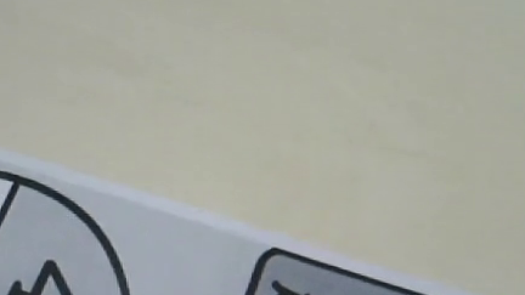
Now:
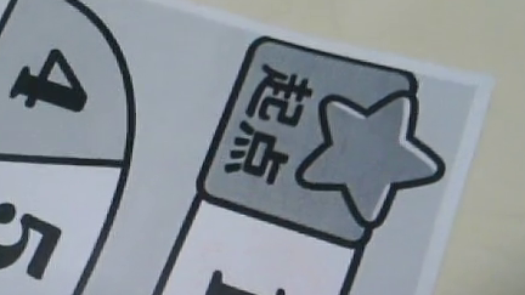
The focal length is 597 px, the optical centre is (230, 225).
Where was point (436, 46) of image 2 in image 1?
[463, 265]
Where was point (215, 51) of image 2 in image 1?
[221, 265]
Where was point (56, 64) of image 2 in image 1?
[50, 278]
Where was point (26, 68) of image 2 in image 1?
[17, 283]
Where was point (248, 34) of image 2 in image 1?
[256, 245]
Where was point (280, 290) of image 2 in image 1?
out of view
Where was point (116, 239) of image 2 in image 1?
out of view
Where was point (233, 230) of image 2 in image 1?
out of view
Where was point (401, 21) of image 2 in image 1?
[423, 233]
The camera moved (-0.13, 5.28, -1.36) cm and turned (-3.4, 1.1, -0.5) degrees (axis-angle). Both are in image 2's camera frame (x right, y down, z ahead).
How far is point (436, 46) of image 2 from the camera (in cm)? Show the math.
Match in image 1: (463, 265)
Lens distortion: small
Without the rotation = (463, 265) rotated by (3.4, -1.1, 0.5) degrees = (449, 231)
Shift in y = 231 - 46 = 185 px
Pixels from centre = 231 - 225 = 6 px
Depth = (focal length × move down - pixels from centre × move ahead) / shift = (597 × 5.28 - 6 × (-1.36)) / 185 = (3152.16 - (-8.16)) / 185 = 3160.32 / 185 = 17.1 cm
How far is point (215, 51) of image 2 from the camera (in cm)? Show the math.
Match in image 1: (221, 265)
Lens distortion: small
Without the rotation = (221, 265) rotated by (3.4, -1.1, 0.5) degrees = (209, 229)
Shift in y = 229 - 51 = 178 px
Pixels from centre = 229 - 225 = 4 px
Depth = (focal length × move down - pixels from centre × move ahead) / shift = (597 × 5.28 - 4 × (-1.36)) / 178 = (3152.16 - (-5.44)) / 178 = 3157.6 / 178 = 17.7 cm
